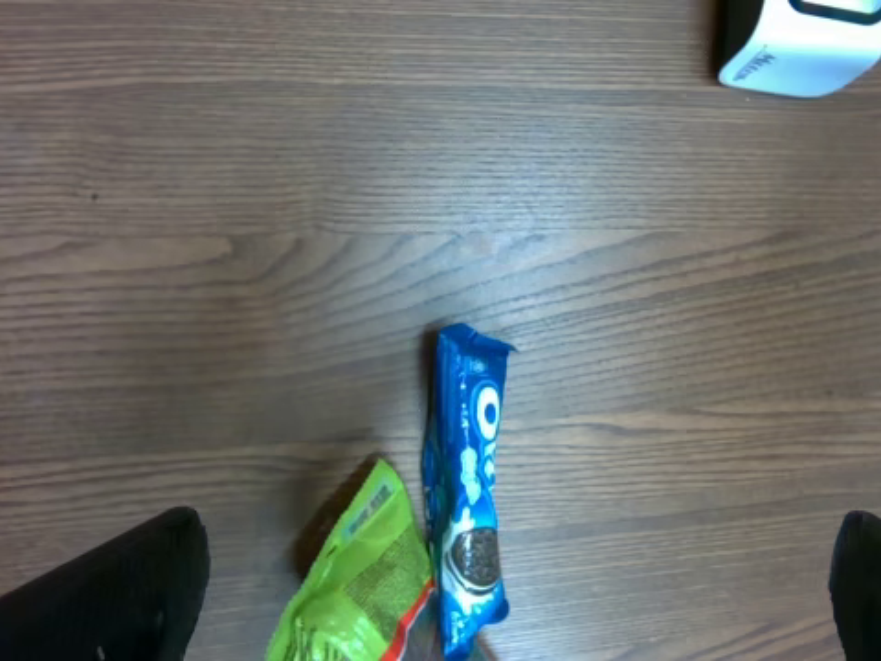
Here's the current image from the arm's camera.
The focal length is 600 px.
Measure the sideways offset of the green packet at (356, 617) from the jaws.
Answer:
My estimate is 3.1 inches to the left.
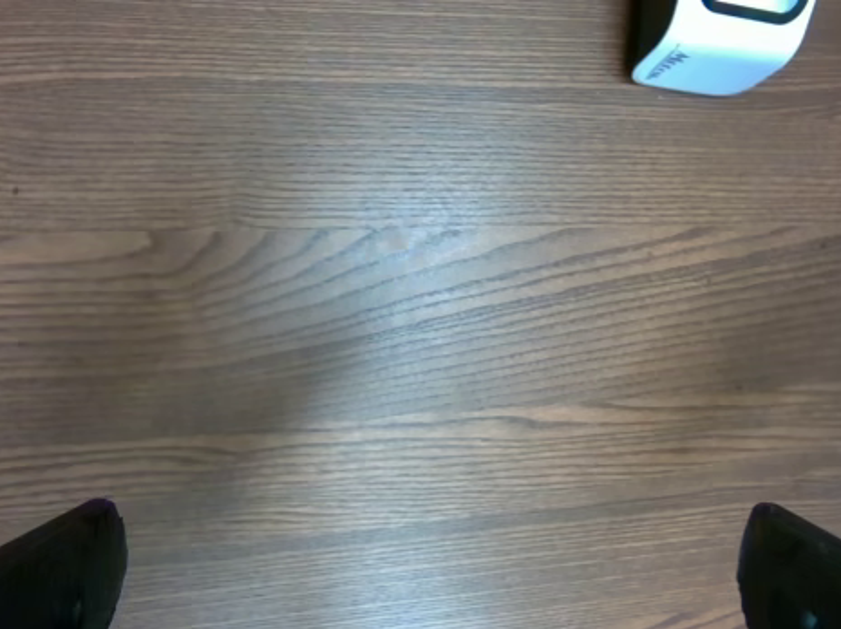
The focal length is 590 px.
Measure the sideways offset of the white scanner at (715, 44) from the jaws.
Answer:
My estimate is 6.7 inches to the right.
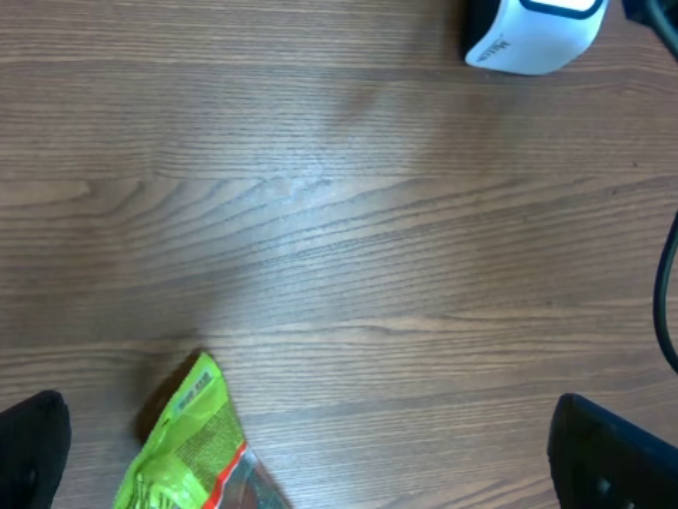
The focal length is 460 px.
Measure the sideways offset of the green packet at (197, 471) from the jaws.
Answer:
My estimate is 2.8 inches to the left.
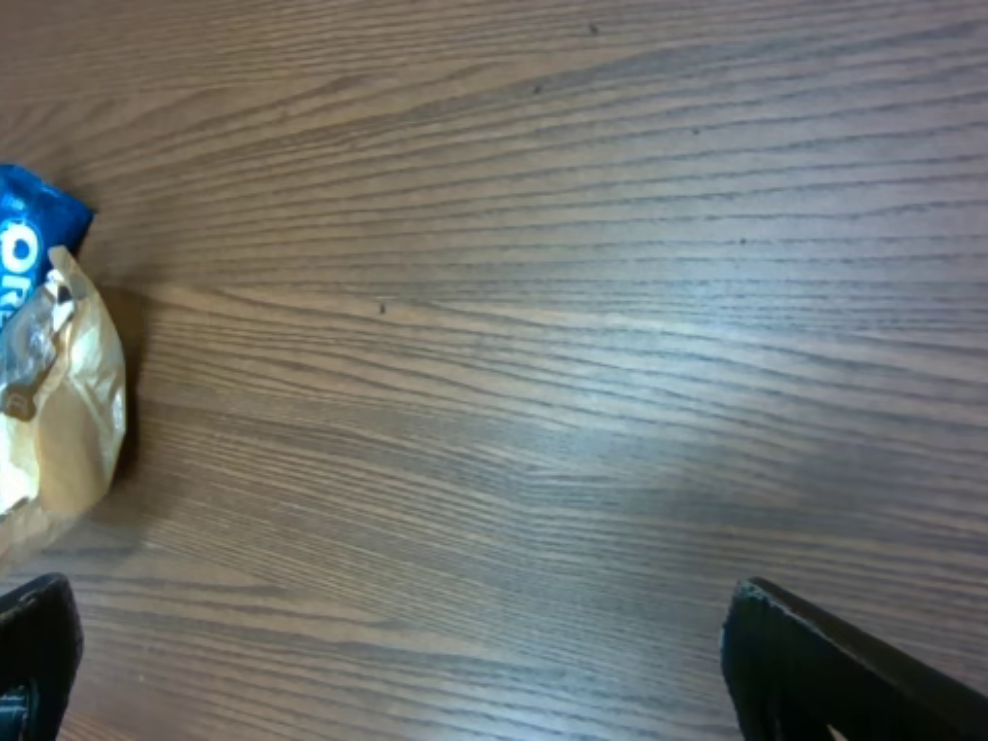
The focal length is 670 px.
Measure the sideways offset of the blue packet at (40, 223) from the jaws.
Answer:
My estimate is 9.0 inches to the left.
